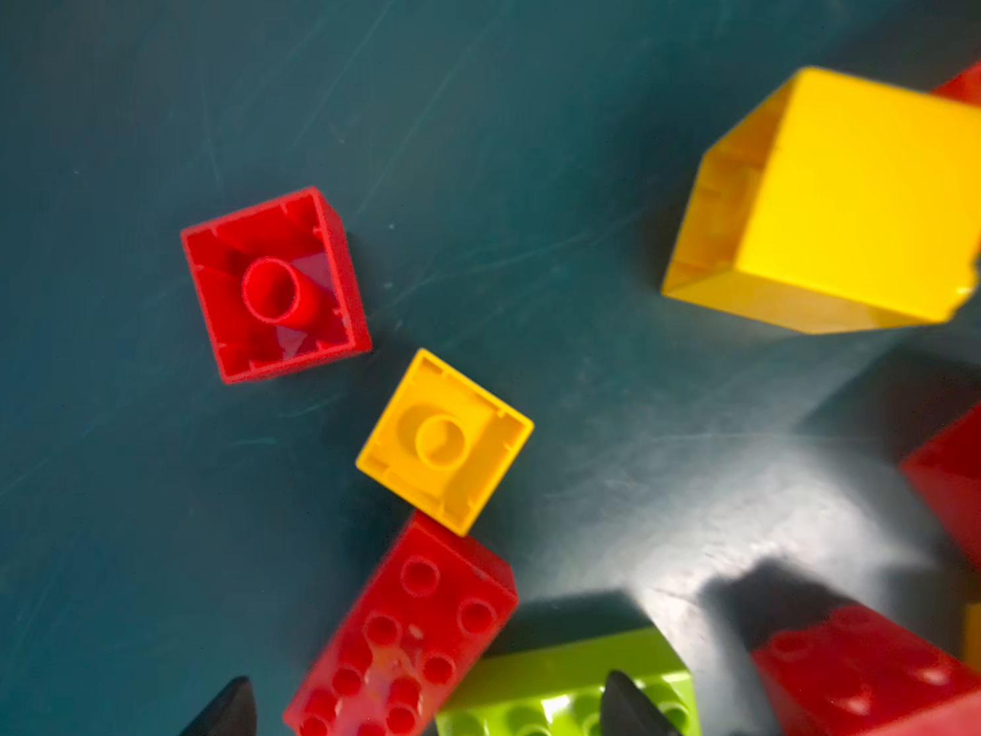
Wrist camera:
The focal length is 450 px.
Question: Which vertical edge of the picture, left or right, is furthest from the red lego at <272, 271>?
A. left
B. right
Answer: B

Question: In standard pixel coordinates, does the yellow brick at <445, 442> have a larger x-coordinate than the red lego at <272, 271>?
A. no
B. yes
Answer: B

